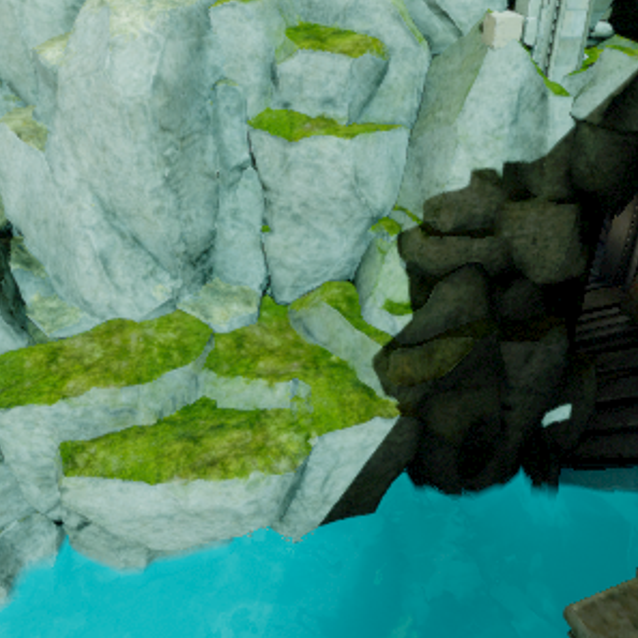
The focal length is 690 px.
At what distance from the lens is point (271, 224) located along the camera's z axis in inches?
468

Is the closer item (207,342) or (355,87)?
(355,87)

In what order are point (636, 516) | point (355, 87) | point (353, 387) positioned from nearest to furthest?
point (355, 87) → point (353, 387) → point (636, 516)

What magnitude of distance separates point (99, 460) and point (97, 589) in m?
2.99

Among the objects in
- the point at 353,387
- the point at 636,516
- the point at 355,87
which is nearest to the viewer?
the point at 355,87

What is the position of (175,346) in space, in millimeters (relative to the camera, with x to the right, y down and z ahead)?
(-2240, 384, 11332)

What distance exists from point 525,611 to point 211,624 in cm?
515

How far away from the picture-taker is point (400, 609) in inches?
469

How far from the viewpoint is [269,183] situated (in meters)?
11.4

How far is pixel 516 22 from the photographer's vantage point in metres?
9.62

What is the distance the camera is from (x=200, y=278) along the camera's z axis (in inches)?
479

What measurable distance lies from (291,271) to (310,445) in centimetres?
320

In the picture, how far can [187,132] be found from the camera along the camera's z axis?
1083 centimetres

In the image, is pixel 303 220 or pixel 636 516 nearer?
pixel 303 220

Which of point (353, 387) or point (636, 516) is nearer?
point (353, 387)

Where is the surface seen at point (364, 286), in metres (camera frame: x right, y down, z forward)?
(0.82, -0.60, 11.76)

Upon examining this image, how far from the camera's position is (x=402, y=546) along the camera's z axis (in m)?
12.9

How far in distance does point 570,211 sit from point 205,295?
20.8ft

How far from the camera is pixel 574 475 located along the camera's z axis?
43.9ft

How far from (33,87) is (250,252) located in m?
5.90

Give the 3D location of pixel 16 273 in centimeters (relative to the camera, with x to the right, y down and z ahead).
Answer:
(-492, -81, 1179)

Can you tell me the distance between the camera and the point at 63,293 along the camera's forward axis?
1200 cm

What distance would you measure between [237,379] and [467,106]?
18.5 ft
